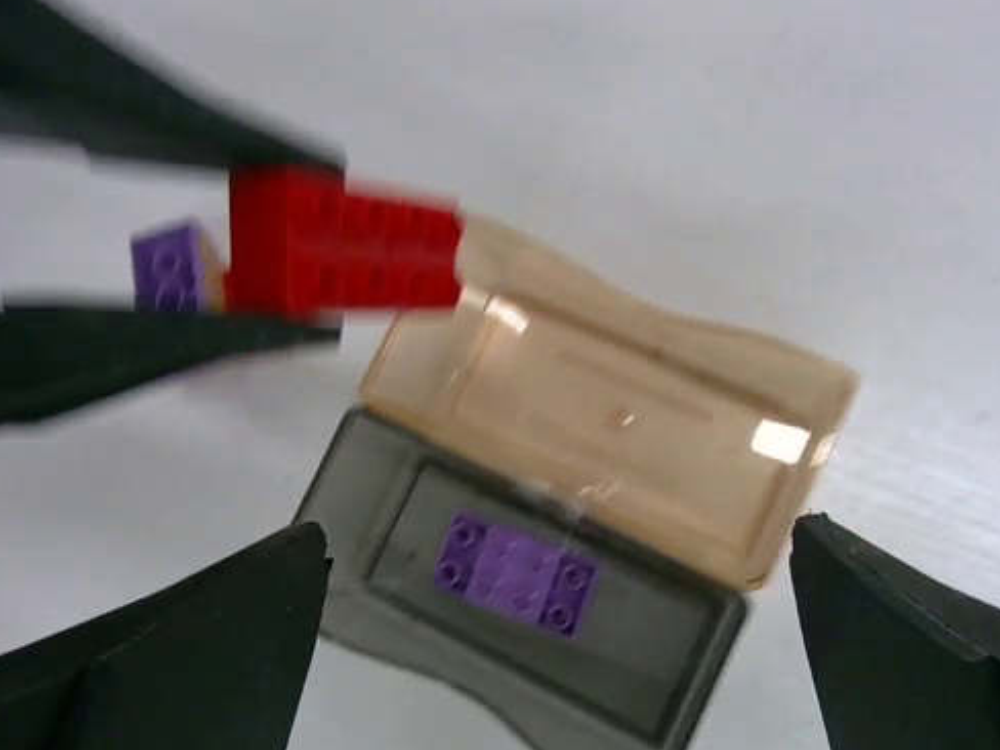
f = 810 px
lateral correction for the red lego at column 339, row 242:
left 5.2 cm
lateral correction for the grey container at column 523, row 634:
left 2.0 cm
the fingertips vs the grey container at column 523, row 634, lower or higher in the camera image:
higher
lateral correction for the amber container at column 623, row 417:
right 2.2 cm
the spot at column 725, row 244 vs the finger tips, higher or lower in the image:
higher
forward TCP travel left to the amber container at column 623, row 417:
14.2 cm
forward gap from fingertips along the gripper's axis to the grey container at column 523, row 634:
6.9 cm
